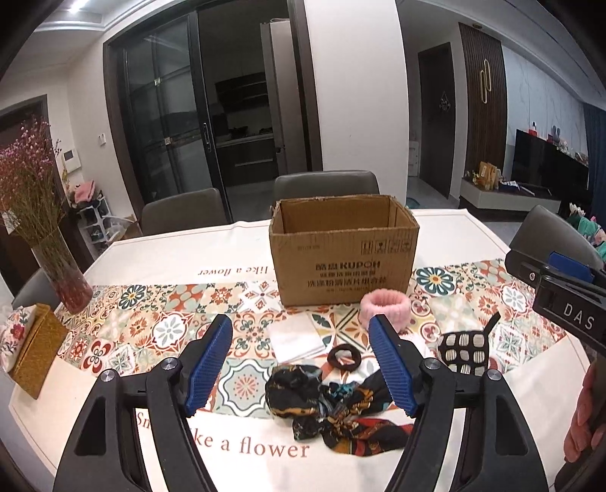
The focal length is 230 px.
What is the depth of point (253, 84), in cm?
261.5
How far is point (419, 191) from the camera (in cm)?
274.1
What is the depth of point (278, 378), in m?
0.261
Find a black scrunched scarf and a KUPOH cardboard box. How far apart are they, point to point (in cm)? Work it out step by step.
Black scrunched scarf: pixel (295, 391), depth ~ 25.4 cm
KUPOH cardboard box: pixel (335, 248), depth ~ 33.4 cm
Offset in the image plane ~ 18.8 cm
Depth offset = 33.4 - 25.4 = 8.0 cm
Total distance = sqrt(offset in the image plane**2 + depth offset**2) = sqrt(18.8**2 + 8.0**2) = 20.4 cm
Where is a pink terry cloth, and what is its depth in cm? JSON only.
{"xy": [383, 301], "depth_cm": 34.9}
